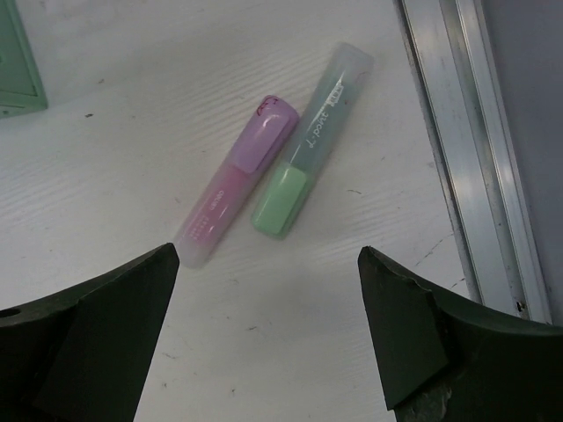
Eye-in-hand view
How far left or right of the fingertips is the pink highlighter seen at (233, 180) (centimetres)? Use a full sentence.
The side offset from the fingertips to the pink highlighter seen at (233, 180) works out to 2.3 centimetres left.
How far left or right of the fingertips is the metal rail (centimetres)? Use a full sentence.
The side offset from the fingertips to the metal rail works out to 12.8 centimetres right.
How far left or right of the fingertips is the green highlighter seen at (303, 149) (centimetres)? Use a full sentence.
The side offset from the fingertips to the green highlighter seen at (303, 149) works out to 1.8 centimetres right.
